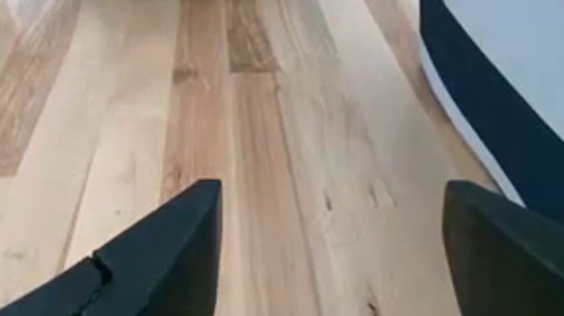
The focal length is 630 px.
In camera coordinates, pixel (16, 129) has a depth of 41.4 centimetres.
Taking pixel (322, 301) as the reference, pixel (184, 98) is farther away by 14.6 centimetres.
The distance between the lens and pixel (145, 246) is 7.8 centimetres.
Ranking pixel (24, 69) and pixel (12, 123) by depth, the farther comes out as pixel (24, 69).
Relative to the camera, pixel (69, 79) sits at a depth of 46.8 centimetres.
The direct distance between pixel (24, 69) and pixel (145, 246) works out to 45.1 centimetres.
